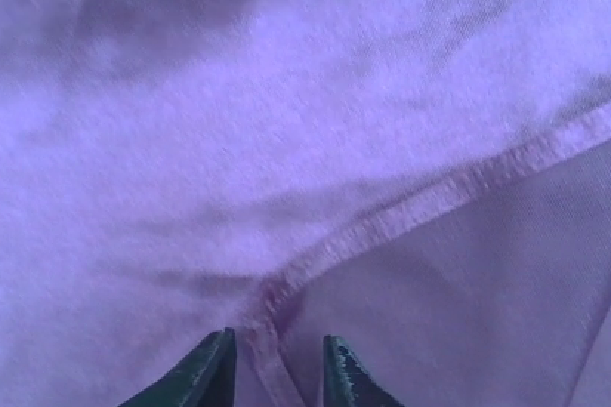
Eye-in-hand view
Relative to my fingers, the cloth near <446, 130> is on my right.
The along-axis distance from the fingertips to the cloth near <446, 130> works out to 0.05 metres.
